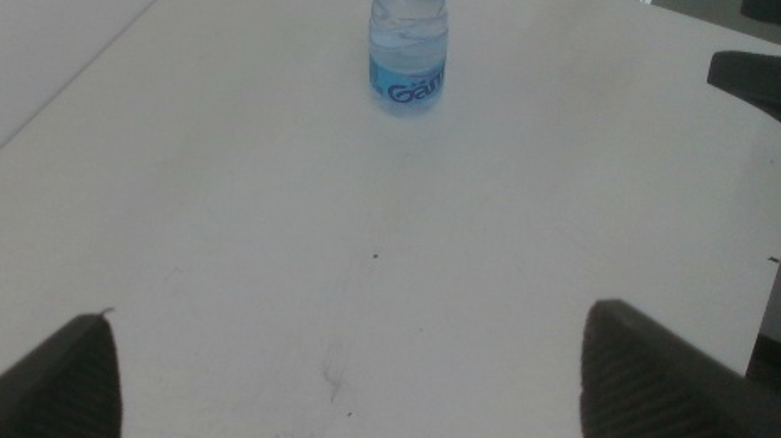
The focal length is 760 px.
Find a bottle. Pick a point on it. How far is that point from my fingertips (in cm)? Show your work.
Where the fingertips would meet: at (354, 355), depth ≈ 11.9 cm
Bottle: at (410, 19), depth ≈ 58.2 cm
Ahead = object depth - fingertip depth = 58.2 - 11.9 = 46.3 cm
Right of the fingertips ≈ 5.7 cm
Down from the fingertips ≈ -14.7 cm
Distance = √(ahead² + right² + down²) = √(46.3² + 5.7² + (-14.7)²) = 48.9 cm
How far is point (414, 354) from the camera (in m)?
0.54
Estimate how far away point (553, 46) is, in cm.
70.6
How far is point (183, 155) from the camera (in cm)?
66.7
